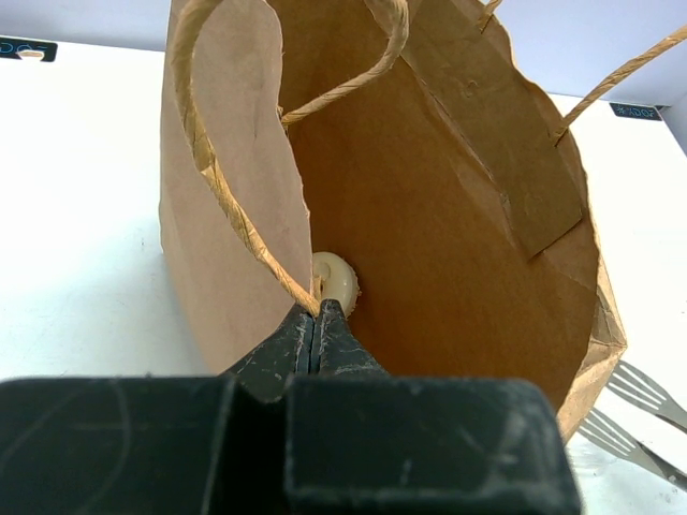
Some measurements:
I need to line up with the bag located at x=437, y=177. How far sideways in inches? right by 2.6
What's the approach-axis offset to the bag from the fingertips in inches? 4.8
